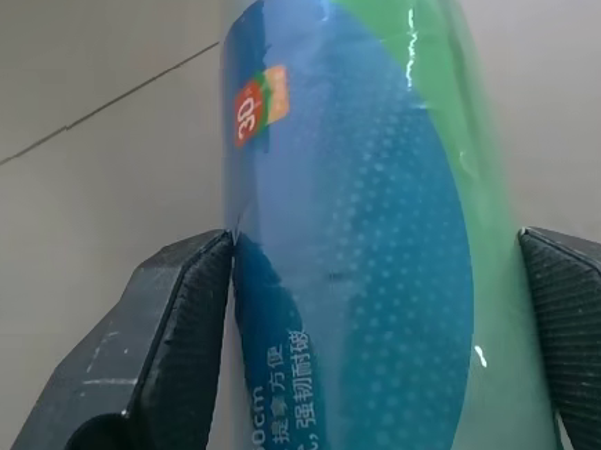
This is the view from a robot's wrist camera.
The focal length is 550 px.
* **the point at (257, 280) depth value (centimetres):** 9
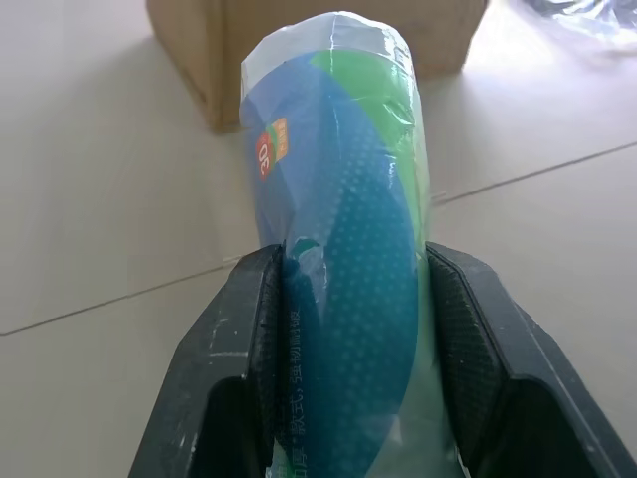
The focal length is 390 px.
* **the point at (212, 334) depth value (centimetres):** 6
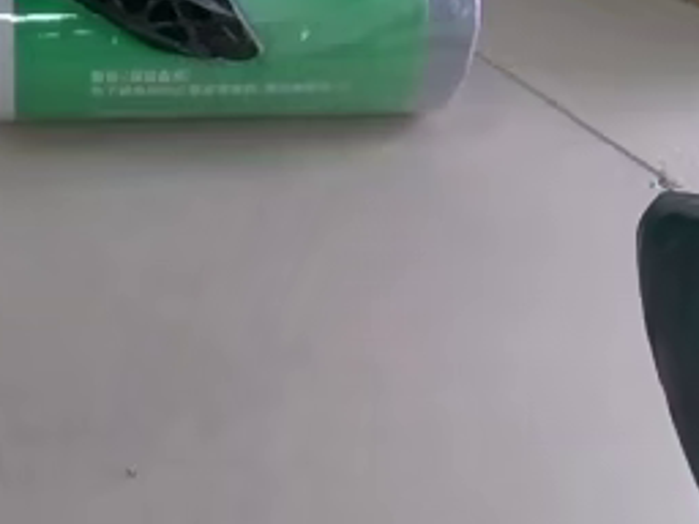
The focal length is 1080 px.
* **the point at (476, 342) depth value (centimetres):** 28
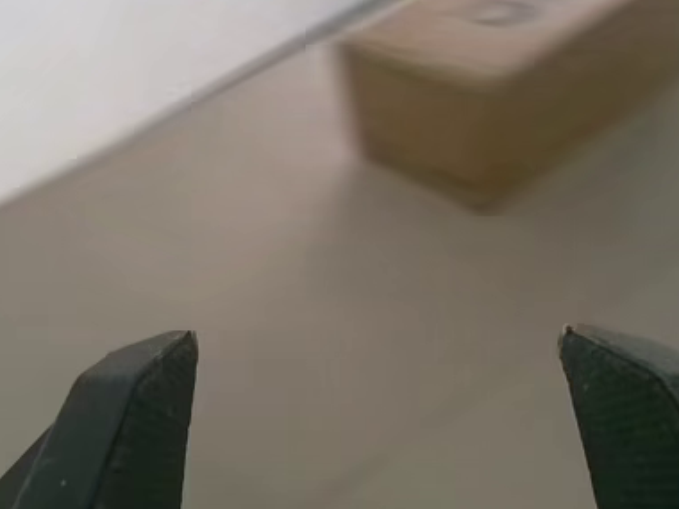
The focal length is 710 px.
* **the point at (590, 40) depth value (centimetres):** 42
